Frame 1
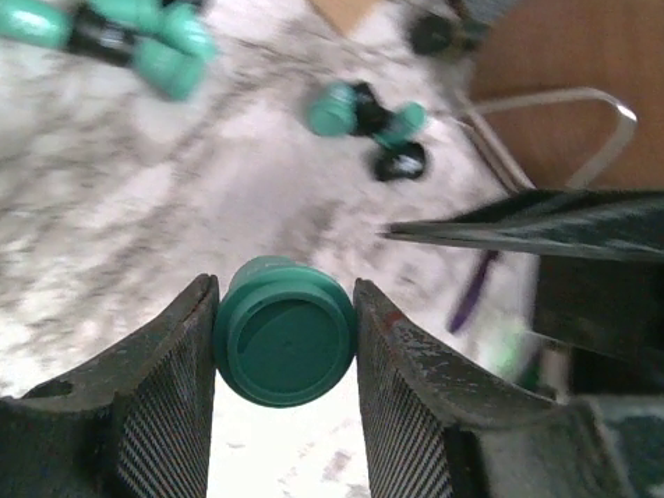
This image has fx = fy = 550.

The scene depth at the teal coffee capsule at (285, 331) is 5.1 inches.
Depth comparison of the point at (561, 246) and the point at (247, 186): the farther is the point at (247, 186).
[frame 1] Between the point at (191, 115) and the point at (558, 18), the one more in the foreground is the point at (191, 115).
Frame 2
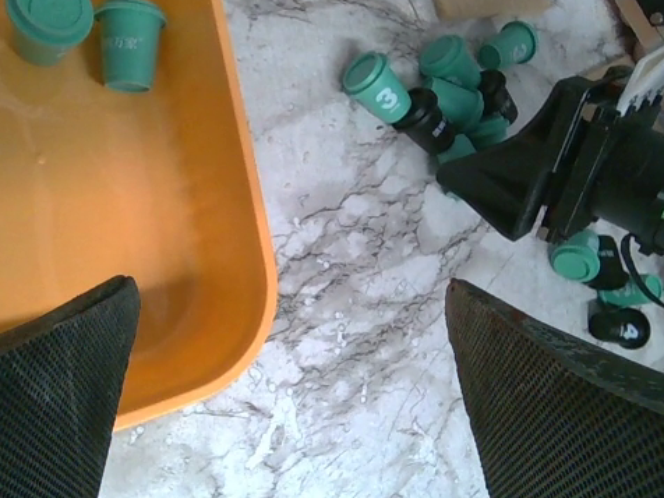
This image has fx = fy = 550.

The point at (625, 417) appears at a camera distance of 2.7 inches.
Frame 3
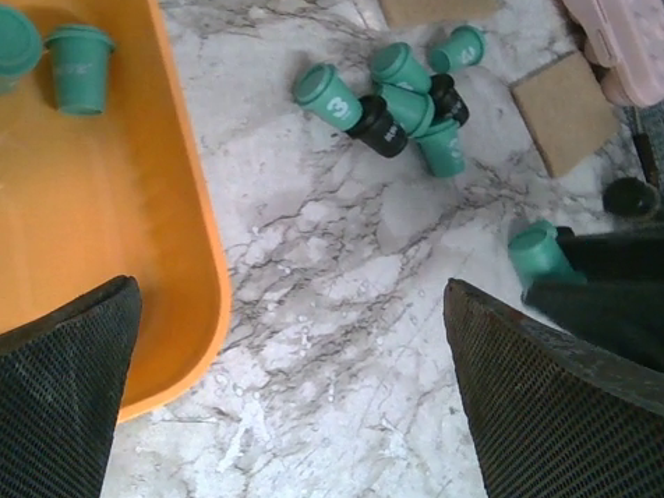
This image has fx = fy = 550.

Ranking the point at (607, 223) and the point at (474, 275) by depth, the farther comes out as the point at (607, 223).
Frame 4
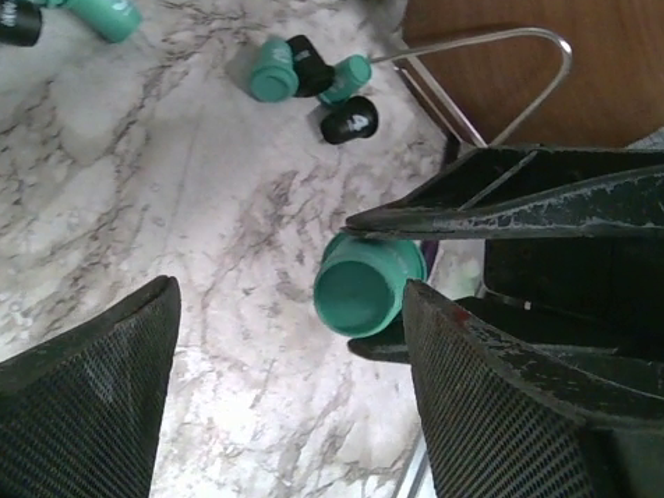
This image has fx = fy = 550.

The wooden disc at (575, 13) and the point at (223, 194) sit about 12.2 inches from each other.
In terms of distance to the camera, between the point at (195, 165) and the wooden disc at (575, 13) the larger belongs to the wooden disc at (575, 13).
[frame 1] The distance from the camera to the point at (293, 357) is 5.2 inches.
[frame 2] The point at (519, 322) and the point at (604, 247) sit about 16.8 inches from each other.
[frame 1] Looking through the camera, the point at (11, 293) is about 11.6 inches away.
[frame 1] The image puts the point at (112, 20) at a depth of 13.6 inches.
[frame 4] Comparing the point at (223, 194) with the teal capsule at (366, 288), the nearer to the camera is the teal capsule at (366, 288).
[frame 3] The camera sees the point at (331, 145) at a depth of 15.6 inches.
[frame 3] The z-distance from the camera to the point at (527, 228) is 20.1 inches.
